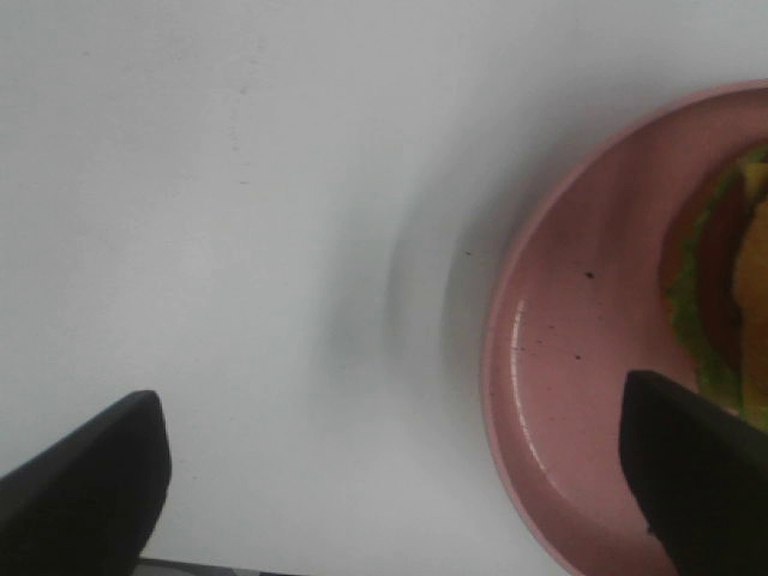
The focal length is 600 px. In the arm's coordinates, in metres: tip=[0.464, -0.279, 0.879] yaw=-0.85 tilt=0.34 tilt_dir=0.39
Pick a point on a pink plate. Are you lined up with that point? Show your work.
Pink plate: pixel (577, 315)
Spot straight below the gripper: (347, 337)
Error right in the picture ≈ 0.086 m
Error up in the picture ≈ 0.010 m
Picture right, in the arm's axes = (cos(yaw), sin(yaw)) = (cos(-0.85), sin(-0.85)) = (0.660, -0.751)
Picture up, in the arm's axes = (-sin(yaw), cos(yaw)) = (0.751, 0.660)
Move = error right × picture right + error up × picture up = 0.086 × (0.660, -0.751) + 0.010 × (0.751, 0.660) = (0.064, -0.058) m
New position = tip + move = (0.464, -0.279) + (0.064, -0.058) = (0.528, -0.337) m
Length of the move = √(0.064² + (-0.058)²) = 0.086 m
Lined up (within 0.02 m)? 0.086 ≥ 0.02, so no
